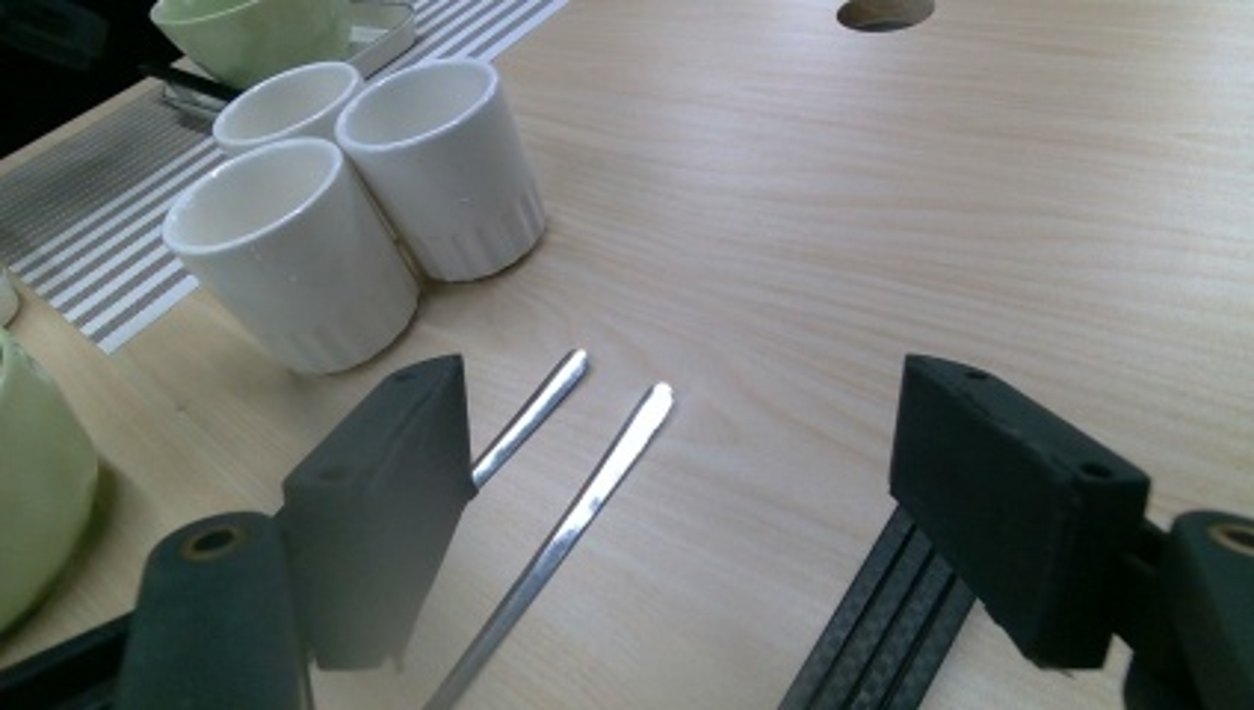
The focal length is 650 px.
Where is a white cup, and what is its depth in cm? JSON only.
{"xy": [430, 140], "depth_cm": 21.5}
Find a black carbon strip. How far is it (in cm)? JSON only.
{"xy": [876, 658], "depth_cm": 14.6}
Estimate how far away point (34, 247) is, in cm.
37.7
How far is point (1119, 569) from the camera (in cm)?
6.9
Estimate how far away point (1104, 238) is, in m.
0.21
